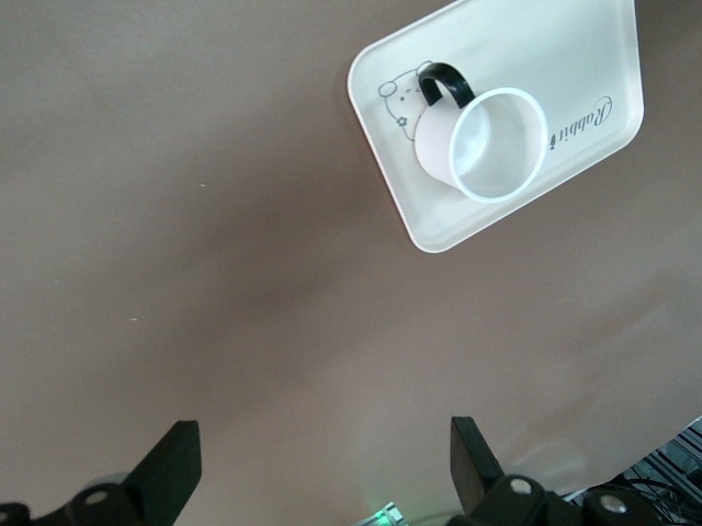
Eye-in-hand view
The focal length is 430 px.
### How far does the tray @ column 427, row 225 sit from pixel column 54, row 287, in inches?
Roughly 14.2 in.

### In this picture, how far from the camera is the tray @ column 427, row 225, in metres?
The camera is 0.459 m from the tray @ column 427, row 225.

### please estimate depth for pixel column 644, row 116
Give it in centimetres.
The depth is 49.3 cm.

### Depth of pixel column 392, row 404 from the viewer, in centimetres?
That's 54.3 cm.

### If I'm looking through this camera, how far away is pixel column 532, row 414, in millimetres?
Approximately 636 mm.

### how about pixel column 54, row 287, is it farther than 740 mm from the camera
no

